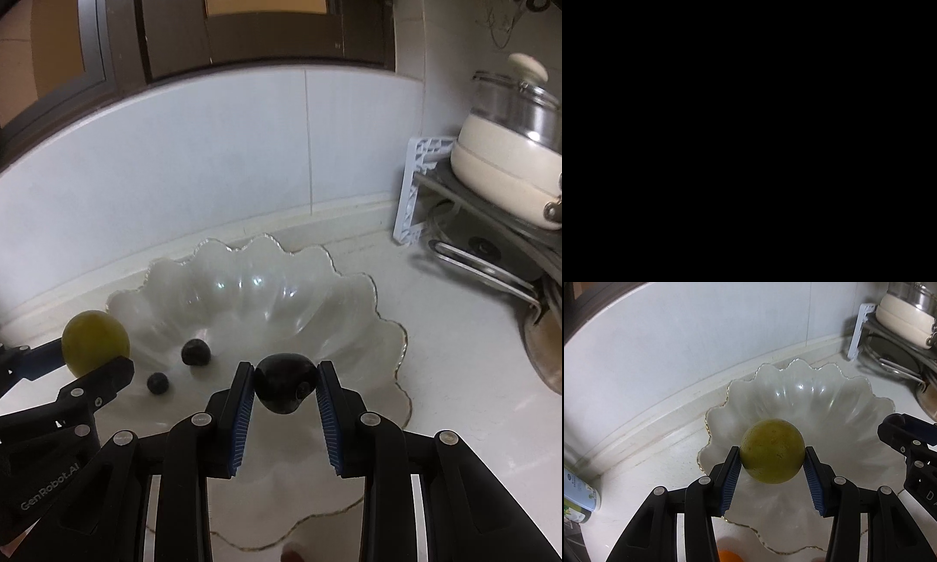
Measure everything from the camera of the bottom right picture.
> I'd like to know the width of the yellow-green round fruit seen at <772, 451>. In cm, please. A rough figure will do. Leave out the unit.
4
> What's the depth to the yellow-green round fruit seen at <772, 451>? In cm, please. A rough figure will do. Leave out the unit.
10
